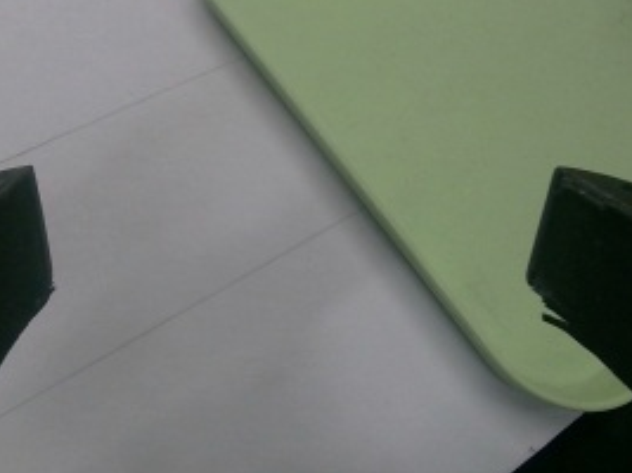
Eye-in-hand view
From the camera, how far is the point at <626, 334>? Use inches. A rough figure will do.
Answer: 3 inches
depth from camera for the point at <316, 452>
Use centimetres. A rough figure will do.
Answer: 17 centimetres
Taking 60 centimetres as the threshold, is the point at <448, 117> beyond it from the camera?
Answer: nope
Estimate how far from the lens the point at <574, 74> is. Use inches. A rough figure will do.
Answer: 10 inches
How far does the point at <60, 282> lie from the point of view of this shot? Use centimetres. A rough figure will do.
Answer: 18 centimetres
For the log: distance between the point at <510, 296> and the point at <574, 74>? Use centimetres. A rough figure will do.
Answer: 12 centimetres
